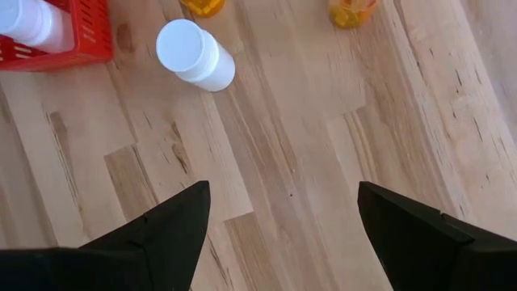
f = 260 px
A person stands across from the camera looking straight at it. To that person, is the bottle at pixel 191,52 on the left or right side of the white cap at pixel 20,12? Left.
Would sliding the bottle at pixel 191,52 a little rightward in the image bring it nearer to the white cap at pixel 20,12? No.
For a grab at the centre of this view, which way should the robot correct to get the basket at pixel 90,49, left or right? Left.
